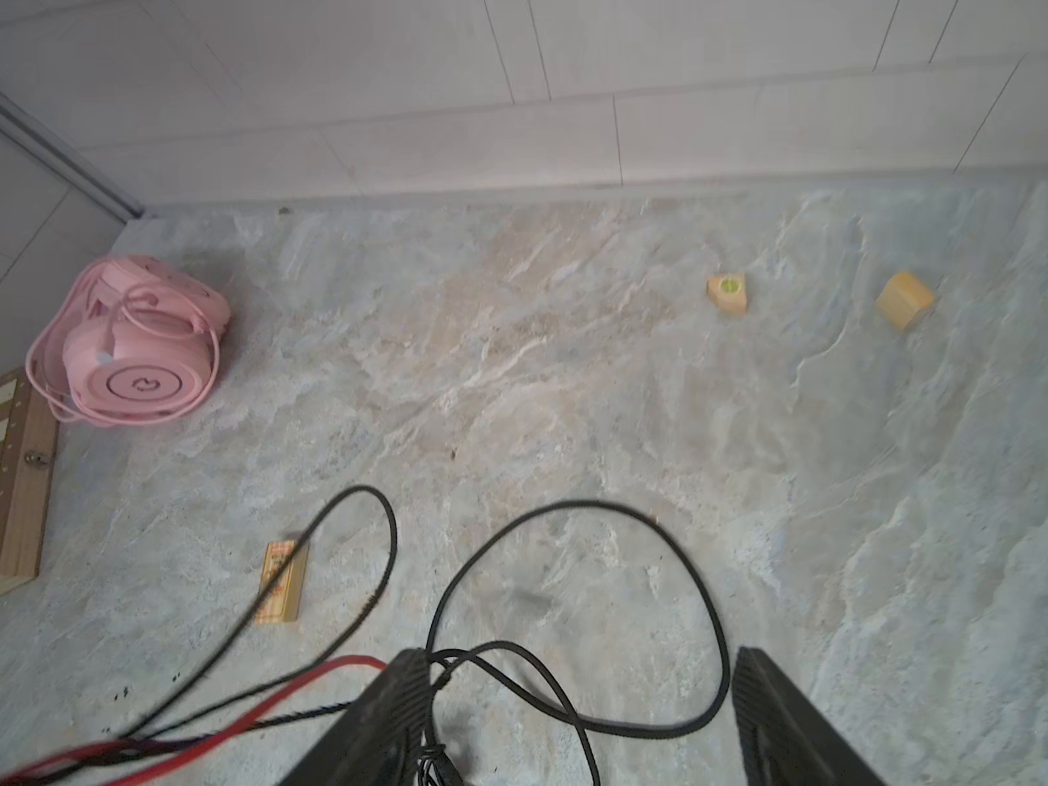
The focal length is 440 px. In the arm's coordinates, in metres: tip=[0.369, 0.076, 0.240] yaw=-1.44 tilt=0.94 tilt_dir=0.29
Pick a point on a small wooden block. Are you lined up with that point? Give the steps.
Small wooden block: at (907, 299)
Spot straight below the gripper: (645, 660)
Error right in the picture ≈ 0.211 m
Error up in the picture ≈ 0.222 m
Picture right, in the arm's axes = (cos(yaw), sin(yaw)) = (cos(-1.44), sin(-1.44)) = (0.130, -0.991)
Picture up, in the arm's axes = (-sin(yaw), cos(yaw)) = (0.991, 0.130)
Move = error right * picture right + error up * picture up = 0.211 * (0.130, -0.991) + 0.222 * (0.991, 0.130) = (0.247, -0.180) m
Goal = tip + move = (0.369, 0.076) + (0.247, -0.180) = (0.616, -0.104) m
Length of the move = sqrt(0.247^2 + (-0.180)^2) = 0.306 m
Lined up (within 0.02 m)? 0.306 >= 0.02, so no
